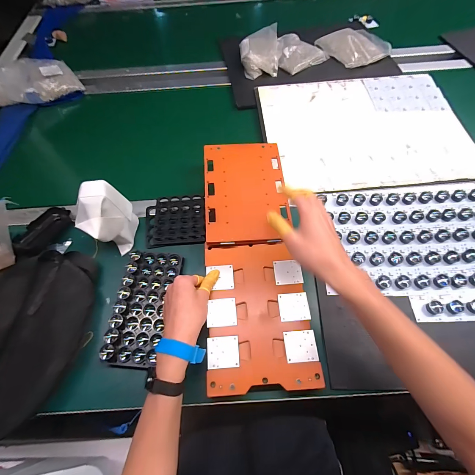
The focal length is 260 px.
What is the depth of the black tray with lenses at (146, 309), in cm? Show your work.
Endpoints: (157, 253), (123, 368)
True size ≈ 20.5 cm
Size in the image = √((157 - 123)² + (368 - 253)²) = 120 px
Distance = focal length · true size / size in the image = 260 · 20.5 / 120 = 44.4 cm
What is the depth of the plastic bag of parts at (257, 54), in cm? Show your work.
Endpoints: (274, 23), (274, 77)
True size ≈ 16.1 cm
Size in the image = 77 - 23 = 54 px
Distance = focal length · true size / size in the image = 260 · 16.1 / 54 = 77.5 cm
